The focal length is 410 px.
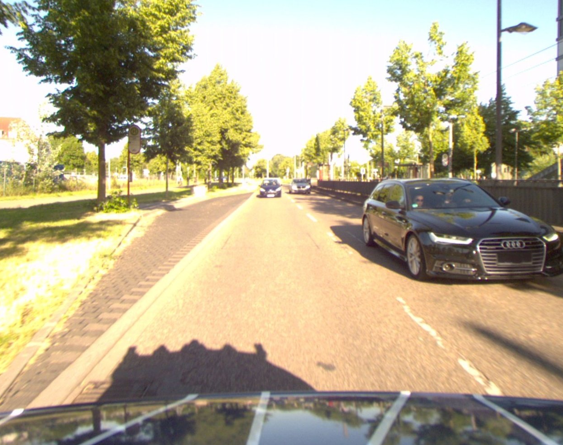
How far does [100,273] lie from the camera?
6454 millimetres

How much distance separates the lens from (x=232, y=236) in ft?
37.9

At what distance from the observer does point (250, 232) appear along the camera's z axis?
12.3m

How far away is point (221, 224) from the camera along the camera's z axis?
1387cm

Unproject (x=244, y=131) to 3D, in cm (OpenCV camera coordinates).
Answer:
(-477, -1147, 5067)

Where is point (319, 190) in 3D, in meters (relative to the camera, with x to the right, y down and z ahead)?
(3.50, -3.13, 39.43)

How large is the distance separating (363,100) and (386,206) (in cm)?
1690

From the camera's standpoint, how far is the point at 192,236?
11214mm

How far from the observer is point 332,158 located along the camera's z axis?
39.1 metres

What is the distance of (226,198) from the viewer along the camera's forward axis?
30.4 metres

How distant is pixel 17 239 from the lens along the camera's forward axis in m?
9.74

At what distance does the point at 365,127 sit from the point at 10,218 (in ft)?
59.4

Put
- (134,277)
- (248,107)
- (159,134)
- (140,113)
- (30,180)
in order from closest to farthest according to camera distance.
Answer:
(134,277) < (140,113) < (159,134) < (30,180) < (248,107)

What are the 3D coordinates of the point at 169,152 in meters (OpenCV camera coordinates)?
(-6.83, -4.29, 24.44)

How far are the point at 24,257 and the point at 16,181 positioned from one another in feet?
77.0

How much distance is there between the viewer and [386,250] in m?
7.55

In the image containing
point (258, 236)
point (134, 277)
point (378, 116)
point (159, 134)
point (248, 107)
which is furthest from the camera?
point (248, 107)

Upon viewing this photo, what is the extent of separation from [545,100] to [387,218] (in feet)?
75.9

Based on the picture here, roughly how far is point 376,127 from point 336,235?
15554 mm

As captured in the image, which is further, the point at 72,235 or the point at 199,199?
the point at 199,199

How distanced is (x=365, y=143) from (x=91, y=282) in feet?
67.7

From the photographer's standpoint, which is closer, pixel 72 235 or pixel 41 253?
pixel 41 253
